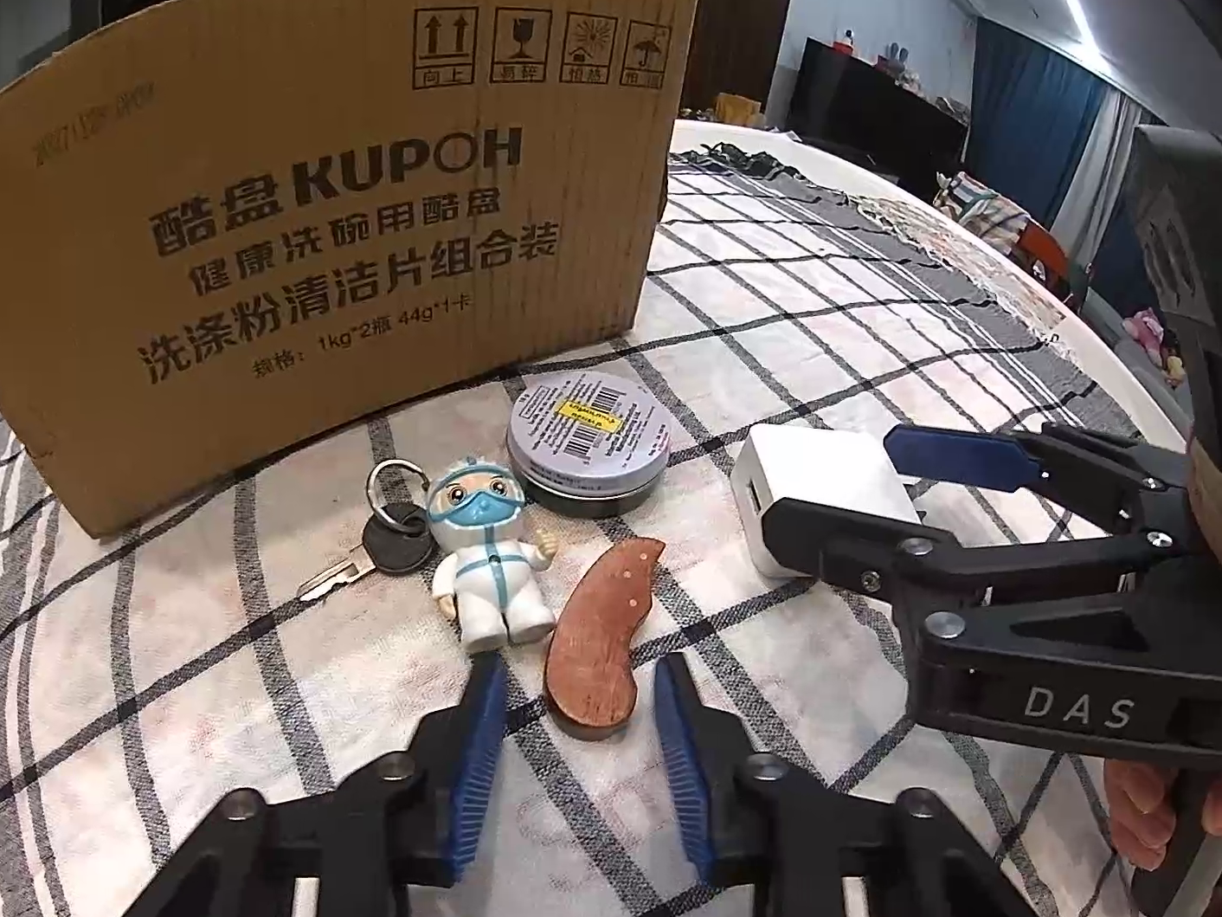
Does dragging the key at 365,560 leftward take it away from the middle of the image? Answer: Yes
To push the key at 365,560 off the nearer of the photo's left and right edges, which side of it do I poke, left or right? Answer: Right
